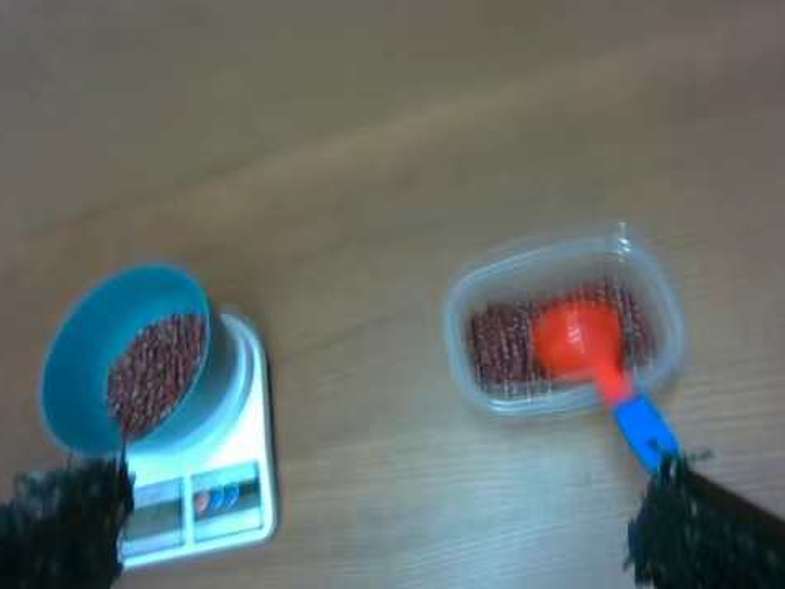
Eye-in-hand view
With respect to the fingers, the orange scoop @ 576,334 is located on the right.
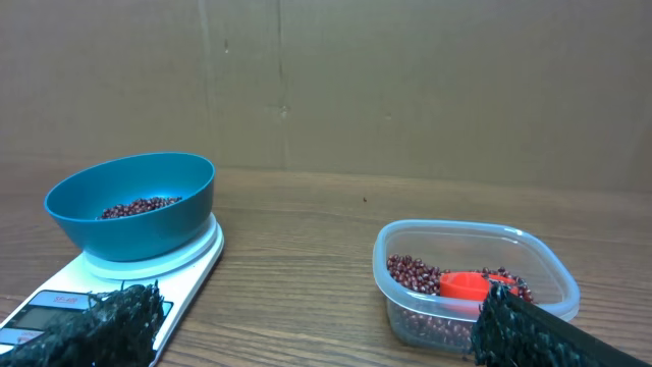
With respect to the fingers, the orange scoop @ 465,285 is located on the right.
